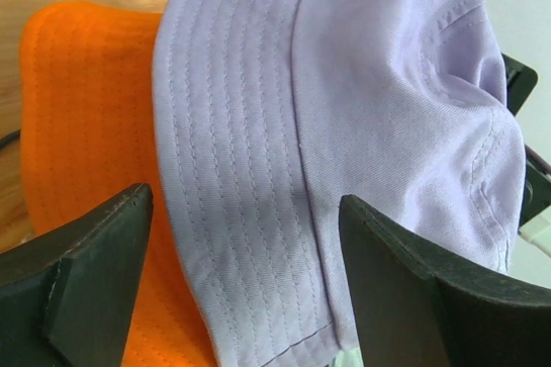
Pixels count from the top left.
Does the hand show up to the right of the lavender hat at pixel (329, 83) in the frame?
No.
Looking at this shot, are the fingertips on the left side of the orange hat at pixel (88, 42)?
No.
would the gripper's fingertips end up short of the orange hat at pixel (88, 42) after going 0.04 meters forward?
Yes.
